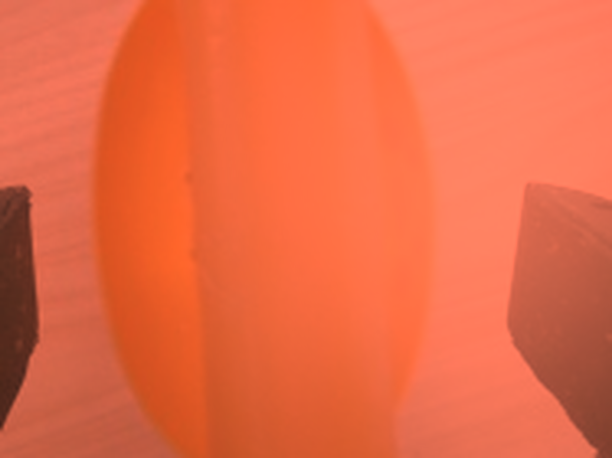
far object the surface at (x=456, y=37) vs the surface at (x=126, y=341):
surface at (x=456, y=37)
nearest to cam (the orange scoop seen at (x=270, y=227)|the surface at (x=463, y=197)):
orange scoop seen at (x=270, y=227)
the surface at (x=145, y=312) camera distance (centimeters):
16.3
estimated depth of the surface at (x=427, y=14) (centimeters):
21.9
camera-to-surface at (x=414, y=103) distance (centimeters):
16.5
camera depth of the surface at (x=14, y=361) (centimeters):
8.9
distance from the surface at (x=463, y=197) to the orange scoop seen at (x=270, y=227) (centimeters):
11.9
